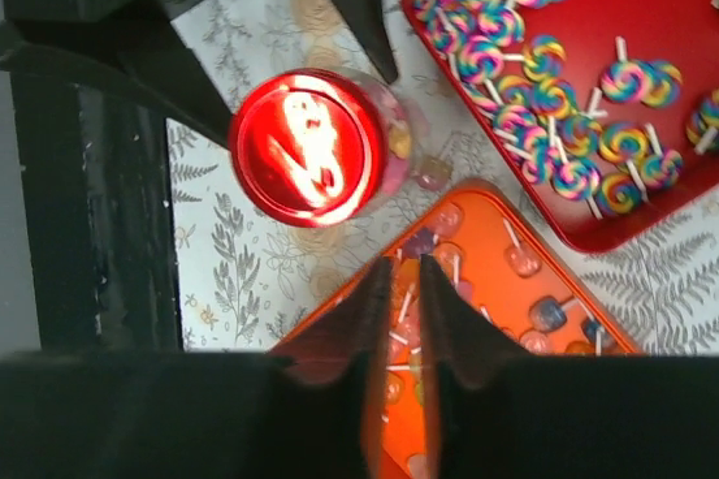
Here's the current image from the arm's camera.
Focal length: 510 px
How far is the red lid seen at (307, 134) located from the orange tray seen at (503, 294)?
=> 19.0 centimeters.
The red lid — how wide is it in reality?
=> 6.3 centimeters.
Please tell me the depth of the red tray seen at (653, 4) as seen from the camera.
=> 29.4 centimeters.
